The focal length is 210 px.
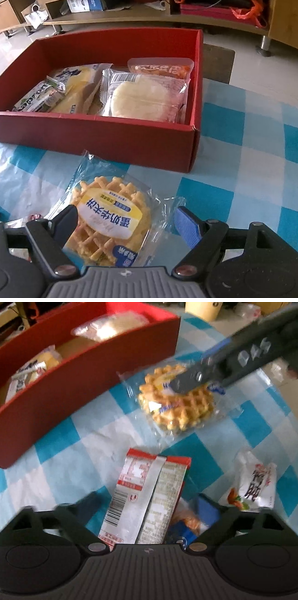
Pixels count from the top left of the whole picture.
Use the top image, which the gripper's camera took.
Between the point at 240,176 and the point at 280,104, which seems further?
the point at 280,104

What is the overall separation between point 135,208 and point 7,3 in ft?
5.232

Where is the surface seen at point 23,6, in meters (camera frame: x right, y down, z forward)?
(-0.829, -1.028, 0.986)

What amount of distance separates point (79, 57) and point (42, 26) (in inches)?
53.88

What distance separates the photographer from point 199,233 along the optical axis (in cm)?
9.3

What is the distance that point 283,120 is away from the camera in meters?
0.229

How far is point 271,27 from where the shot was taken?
1.772 feet

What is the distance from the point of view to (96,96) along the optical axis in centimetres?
27.4

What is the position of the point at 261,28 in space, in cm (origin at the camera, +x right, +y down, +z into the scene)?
(44.1, -46.1, 60.2)

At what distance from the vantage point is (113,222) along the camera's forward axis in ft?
0.521

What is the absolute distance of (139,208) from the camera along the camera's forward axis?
0.547ft

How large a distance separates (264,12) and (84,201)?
0.893m

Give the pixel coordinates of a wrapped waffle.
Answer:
(112,223)

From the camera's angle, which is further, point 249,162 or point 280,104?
point 280,104

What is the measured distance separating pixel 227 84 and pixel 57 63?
28.9cm

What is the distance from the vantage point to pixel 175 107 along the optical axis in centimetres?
18.8

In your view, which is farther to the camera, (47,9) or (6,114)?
(47,9)

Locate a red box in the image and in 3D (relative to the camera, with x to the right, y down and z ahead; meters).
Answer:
[96, 138], at (-0.049, -0.010, 0.187)

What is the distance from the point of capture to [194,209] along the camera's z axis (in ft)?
0.605
